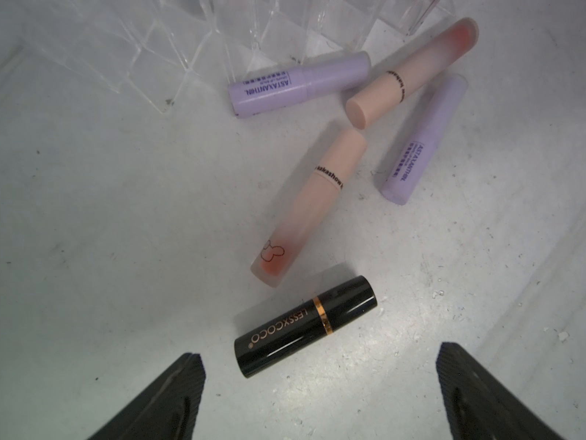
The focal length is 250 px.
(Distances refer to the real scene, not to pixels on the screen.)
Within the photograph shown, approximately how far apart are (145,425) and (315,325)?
0.078 m

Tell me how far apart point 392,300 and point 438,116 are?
0.107m

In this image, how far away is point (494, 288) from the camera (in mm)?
157

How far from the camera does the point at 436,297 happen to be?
153mm

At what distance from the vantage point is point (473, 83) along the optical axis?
0.155 m

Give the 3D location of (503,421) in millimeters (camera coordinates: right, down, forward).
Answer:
(53, 47, 58)

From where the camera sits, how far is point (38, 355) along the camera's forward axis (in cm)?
12.8

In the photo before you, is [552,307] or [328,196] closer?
[328,196]

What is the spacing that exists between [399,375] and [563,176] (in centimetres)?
17.3

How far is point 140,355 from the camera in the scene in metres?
0.133

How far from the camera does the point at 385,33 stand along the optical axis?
0.148 m

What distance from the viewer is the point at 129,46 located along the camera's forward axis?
0.132 meters

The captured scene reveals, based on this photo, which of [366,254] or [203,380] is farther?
[366,254]

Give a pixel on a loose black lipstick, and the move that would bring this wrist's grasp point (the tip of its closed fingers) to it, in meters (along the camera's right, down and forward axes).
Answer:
(305, 325), offset (0.001, 0.000, 0.032)

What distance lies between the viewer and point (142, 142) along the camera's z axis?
13.3 centimetres

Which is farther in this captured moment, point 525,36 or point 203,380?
point 525,36

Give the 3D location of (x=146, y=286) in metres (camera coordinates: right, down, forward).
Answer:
(-0.076, 0.033, 0.134)

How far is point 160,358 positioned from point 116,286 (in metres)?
0.042
